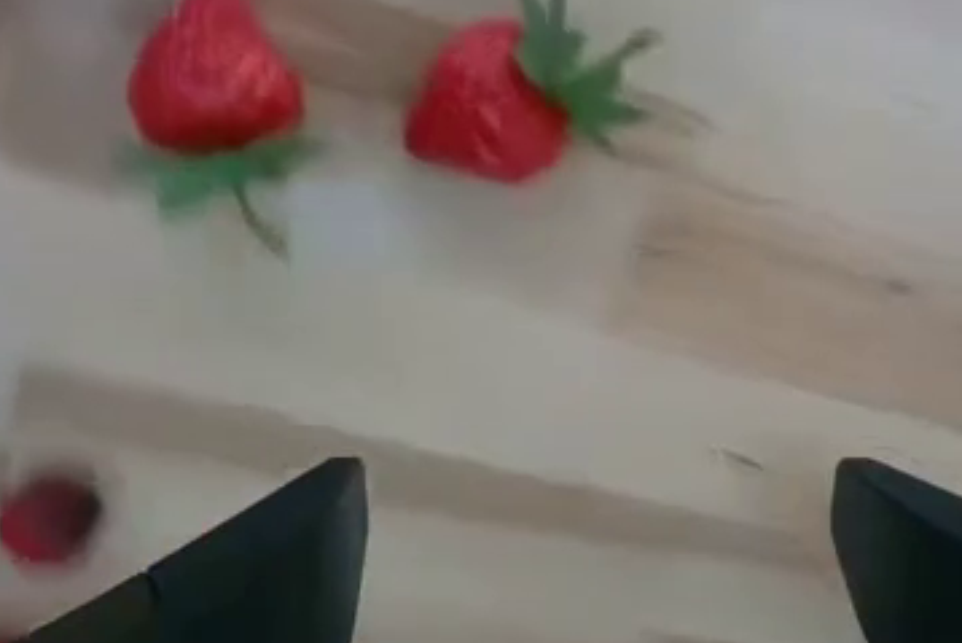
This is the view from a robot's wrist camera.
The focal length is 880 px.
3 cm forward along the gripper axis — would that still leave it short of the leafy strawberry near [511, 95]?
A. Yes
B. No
A
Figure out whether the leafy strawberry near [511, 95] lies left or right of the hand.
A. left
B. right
A
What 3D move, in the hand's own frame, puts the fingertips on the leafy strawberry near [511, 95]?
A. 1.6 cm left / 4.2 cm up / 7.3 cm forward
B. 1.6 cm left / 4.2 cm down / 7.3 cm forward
A
